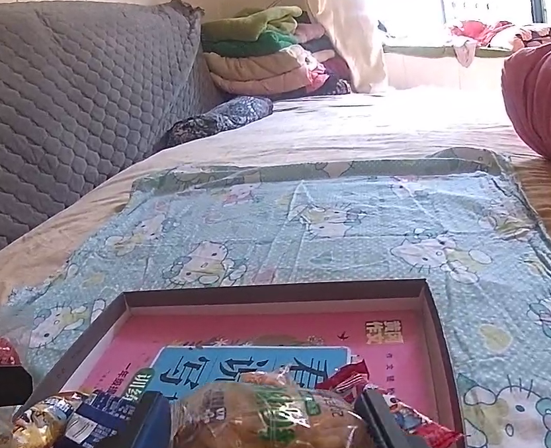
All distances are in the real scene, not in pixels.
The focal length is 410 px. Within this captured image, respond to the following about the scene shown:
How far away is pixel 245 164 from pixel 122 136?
0.496m

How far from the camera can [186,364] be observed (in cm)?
31.8

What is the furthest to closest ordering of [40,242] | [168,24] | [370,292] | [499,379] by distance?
[168,24], [40,242], [370,292], [499,379]

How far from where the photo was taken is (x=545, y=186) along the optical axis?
579 millimetres

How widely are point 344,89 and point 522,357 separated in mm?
1855

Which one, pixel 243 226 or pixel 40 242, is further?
pixel 40 242

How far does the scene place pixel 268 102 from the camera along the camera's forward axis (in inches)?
60.91

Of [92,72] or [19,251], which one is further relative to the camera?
[92,72]

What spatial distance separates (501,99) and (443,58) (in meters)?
1.357

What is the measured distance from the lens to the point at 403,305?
34.3 centimetres

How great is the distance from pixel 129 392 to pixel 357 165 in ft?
1.818

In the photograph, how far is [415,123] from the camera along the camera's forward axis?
105.3 centimetres

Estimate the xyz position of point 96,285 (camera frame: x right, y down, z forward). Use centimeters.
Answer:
(-23.1, 7.4, 48.6)

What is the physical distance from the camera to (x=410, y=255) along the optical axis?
0.440 metres

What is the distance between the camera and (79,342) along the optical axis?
0.324 meters

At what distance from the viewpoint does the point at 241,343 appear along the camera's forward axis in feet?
1.099

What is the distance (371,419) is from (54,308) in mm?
462

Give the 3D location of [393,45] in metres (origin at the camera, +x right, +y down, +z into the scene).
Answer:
(0.815, -1.274, 2.569)

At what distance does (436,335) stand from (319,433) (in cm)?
21.5

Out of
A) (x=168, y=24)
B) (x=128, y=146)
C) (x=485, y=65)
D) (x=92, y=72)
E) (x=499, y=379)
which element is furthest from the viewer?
(x=485, y=65)

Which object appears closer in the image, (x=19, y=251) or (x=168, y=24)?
(x=19, y=251)

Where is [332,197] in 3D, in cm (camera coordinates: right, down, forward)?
(8.7, -4.1, 62.0)

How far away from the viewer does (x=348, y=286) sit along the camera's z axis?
0.350 m
